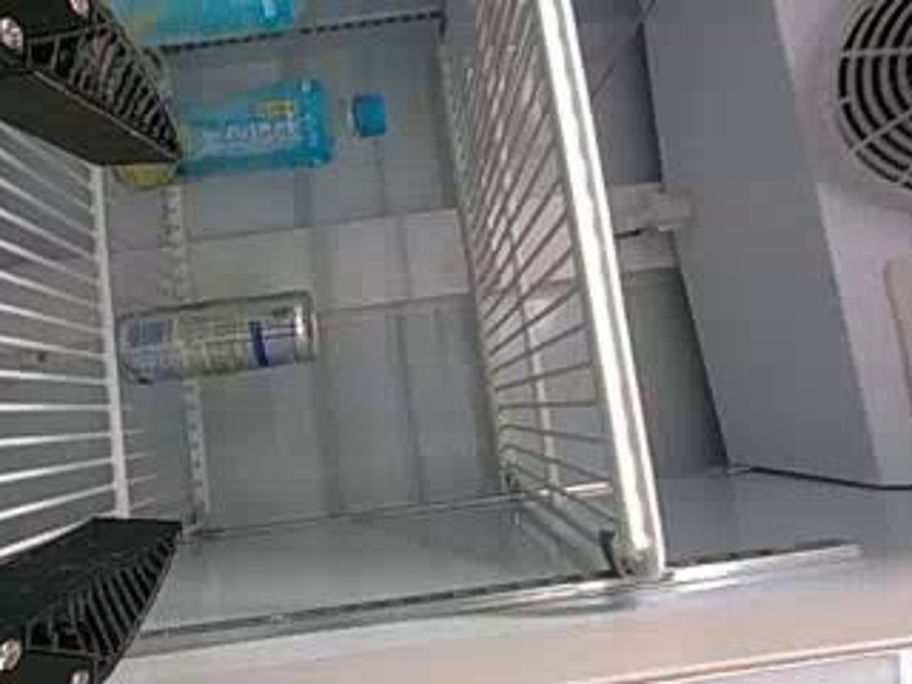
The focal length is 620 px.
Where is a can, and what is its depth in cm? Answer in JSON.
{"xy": [229, 334], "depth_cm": 42.1}
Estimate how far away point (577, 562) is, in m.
0.305
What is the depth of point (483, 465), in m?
0.575
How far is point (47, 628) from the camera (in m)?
0.120
